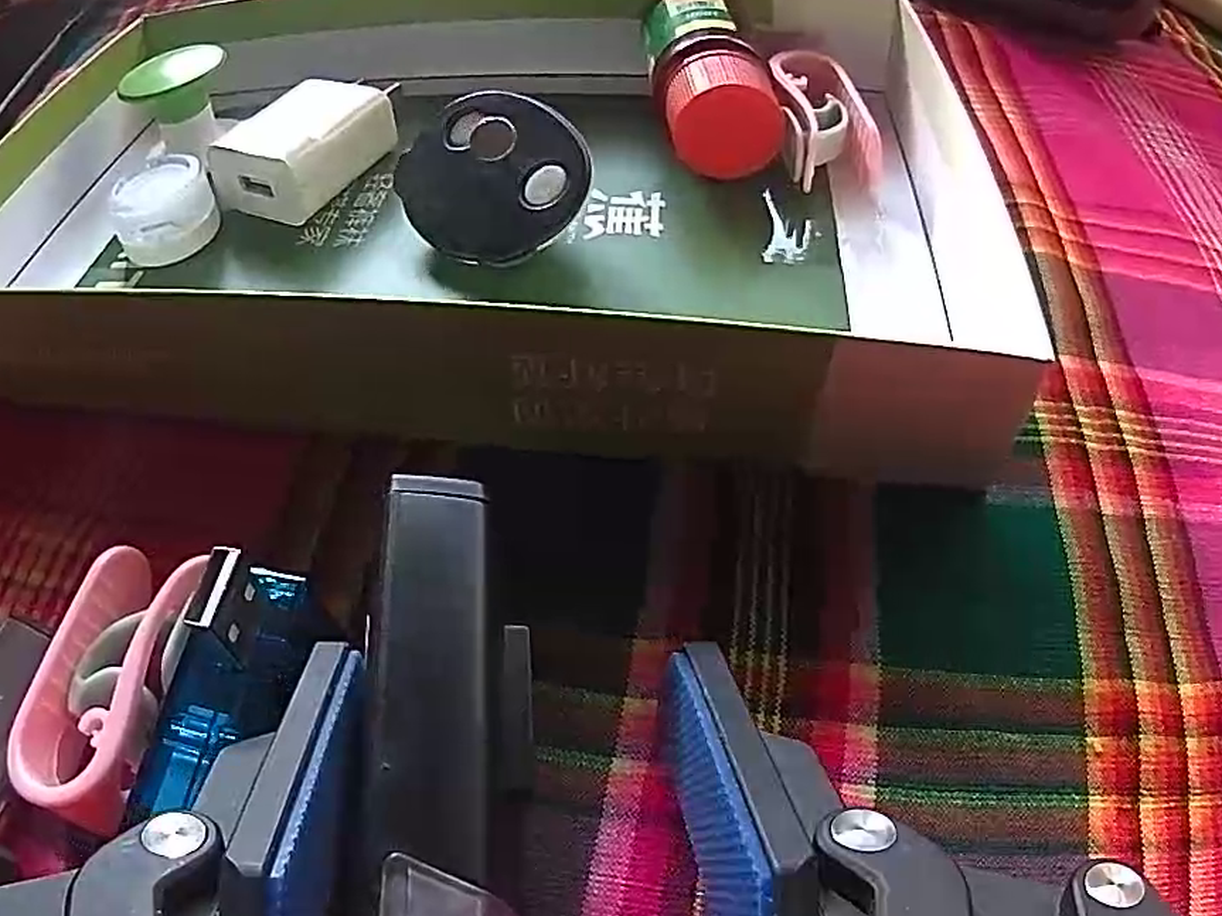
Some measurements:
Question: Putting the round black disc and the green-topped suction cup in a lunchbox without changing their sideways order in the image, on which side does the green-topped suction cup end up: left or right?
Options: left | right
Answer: left

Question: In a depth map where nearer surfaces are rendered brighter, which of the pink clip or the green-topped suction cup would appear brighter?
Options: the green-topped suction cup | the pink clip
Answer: the pink clip

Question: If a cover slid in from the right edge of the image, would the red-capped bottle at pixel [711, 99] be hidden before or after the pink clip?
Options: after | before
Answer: before

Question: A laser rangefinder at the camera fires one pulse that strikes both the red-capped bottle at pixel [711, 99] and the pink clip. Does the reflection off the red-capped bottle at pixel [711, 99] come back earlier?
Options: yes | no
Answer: no

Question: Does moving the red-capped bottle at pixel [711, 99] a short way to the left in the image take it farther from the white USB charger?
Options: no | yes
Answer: no

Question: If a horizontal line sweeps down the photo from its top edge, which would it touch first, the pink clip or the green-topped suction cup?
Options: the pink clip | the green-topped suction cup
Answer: the green-topped suction cup

